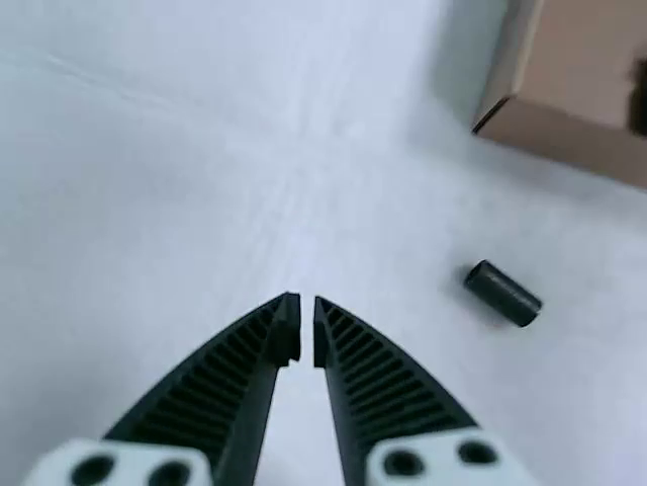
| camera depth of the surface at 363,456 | 8 centimetres |
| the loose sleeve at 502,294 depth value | 22 centimetres |
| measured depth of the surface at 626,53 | 26 centimetres |
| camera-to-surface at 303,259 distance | 24 centimetres |
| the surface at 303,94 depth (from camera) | 26 centimetres |
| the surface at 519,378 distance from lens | 23 centimetres |
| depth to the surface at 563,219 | 24 centimetres |
